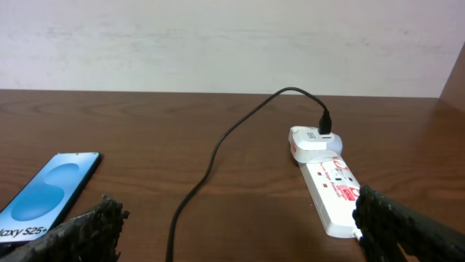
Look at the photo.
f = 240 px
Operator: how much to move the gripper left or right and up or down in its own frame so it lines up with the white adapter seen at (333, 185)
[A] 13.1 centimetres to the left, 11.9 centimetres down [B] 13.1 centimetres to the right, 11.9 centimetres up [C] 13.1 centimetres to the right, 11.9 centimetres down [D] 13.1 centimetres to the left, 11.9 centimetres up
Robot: [C] 13.1 centimetres to the right, 11.9 centimetres down
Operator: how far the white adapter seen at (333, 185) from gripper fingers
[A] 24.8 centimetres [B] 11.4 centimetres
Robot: [A] 24.8 centimetres
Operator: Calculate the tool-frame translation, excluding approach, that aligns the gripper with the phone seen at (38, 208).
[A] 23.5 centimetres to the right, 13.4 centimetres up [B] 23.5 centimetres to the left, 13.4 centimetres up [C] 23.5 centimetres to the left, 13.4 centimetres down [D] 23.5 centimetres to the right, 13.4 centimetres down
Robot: [C] 23.5 centimetres to the left, 13.4 centimetres down
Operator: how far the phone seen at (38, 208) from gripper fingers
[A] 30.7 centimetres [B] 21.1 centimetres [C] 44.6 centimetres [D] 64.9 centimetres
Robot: [A] 30.7 centimetres
